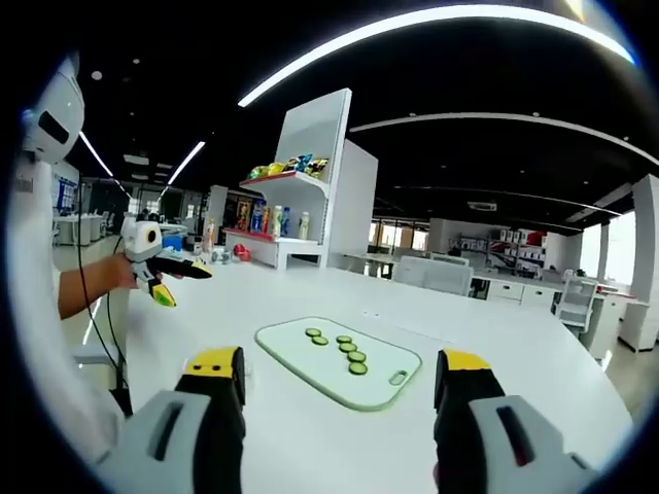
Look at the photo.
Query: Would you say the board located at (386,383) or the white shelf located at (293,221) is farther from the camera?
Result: The white shelf.
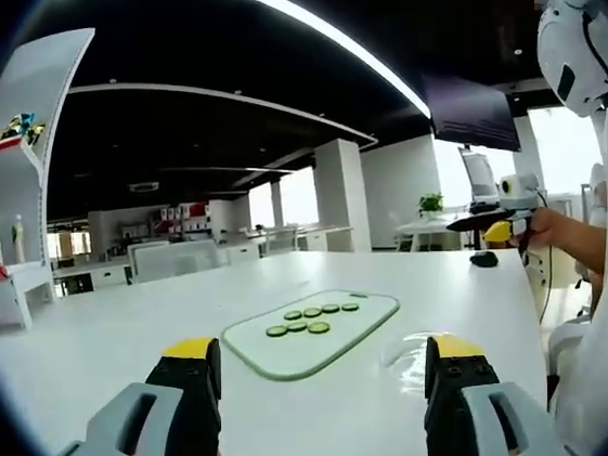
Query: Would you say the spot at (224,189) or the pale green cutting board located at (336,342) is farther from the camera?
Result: The spot at (224,189).
